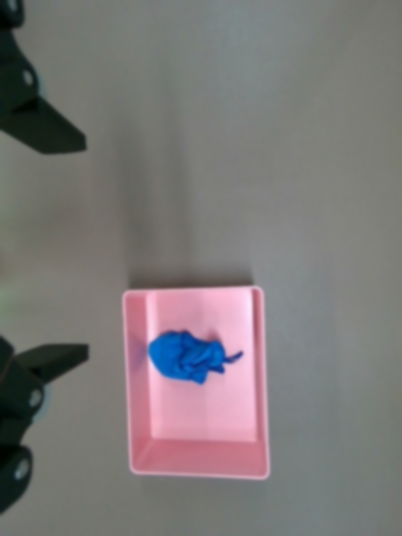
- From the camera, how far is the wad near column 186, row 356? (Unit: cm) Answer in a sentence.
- Judging by eye, the wad near column 186, row 356 is 58.3 cm from the camera.
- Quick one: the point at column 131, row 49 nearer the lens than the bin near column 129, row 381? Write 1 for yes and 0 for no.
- 0
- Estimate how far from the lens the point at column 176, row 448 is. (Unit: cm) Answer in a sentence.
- In camera coordinates, the point at column 176, row 448 has a depth of 61.0 cm.
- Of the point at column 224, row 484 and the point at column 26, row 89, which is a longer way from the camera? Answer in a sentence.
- Between the point at column 26, row 89 and the point at column 224, row 484, the one that lies farther from the camera is the point at column 224, row 484.
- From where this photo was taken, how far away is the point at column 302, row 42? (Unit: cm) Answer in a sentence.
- The distance from the camera to the point at column 302, row 42 comes out to 60.7 cm.
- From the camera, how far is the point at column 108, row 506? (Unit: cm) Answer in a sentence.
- In this image, the depth of the point at column 108, row 506 is roughly 65.4 cm.
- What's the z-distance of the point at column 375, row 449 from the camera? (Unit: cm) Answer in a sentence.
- The point at column 375, row 449 is at a depth of 58.6 cm.
